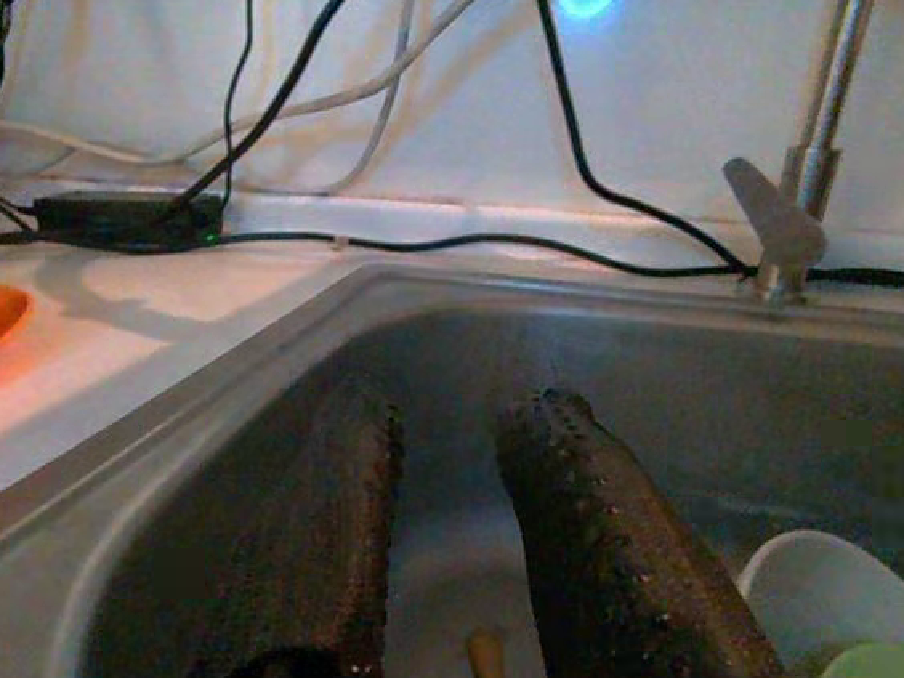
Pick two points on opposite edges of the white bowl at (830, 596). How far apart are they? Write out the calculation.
True size ≈ 5.5 cm
Endpoints: (817, 531), (841, 650)
Size in the image = √((841 − 817)² + (650 − 531)²) = 121 px
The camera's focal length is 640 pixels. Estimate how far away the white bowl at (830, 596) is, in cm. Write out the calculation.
Distance from the camera = focal length × true size ÷ size in the image = 640 × 5.5 ÷ 121 = 29.1 cm
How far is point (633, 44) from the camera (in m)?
0.424
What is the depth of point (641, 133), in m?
0.444
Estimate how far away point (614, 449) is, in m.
0.080
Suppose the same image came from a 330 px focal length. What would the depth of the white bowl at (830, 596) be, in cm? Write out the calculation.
Distance from the camera = focal length × true size ÷ size in the image = 330 × 5.5 ÷ 121 = 15.0 cm
